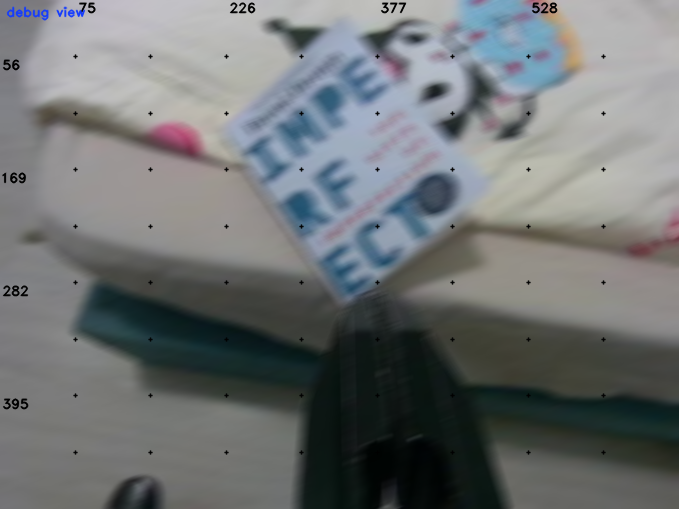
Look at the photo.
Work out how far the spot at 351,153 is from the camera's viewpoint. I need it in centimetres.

approx. 35.5 centimeters

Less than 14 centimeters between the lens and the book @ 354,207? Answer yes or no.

no

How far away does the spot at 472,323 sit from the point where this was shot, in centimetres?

approx. 38.0 centimeters

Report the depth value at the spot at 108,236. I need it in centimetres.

approx. 37.1 centimeters

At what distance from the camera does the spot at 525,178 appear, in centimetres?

approx. 36.6 centimeters

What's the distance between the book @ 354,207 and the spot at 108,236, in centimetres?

approx. 21.6 centimeters

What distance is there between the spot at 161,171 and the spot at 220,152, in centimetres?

approx. 5.6 centimeters

